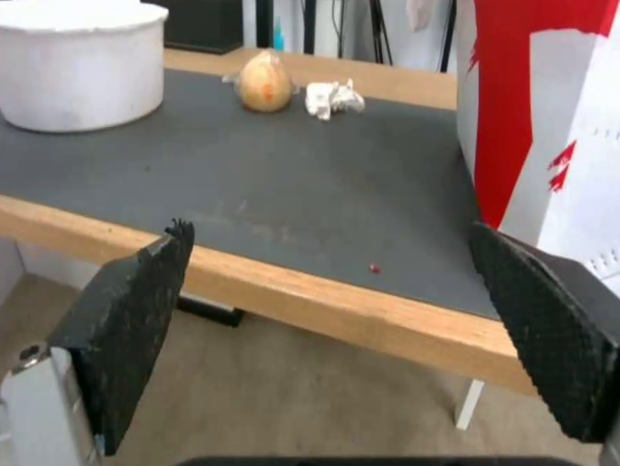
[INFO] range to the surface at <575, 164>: 0.19 m.
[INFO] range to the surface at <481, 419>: 1.05 m.
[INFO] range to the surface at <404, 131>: 0.48 m.
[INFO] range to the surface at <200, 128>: 0.43 m.
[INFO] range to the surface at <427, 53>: 2.93 m.
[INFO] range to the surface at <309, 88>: 0.51 m.
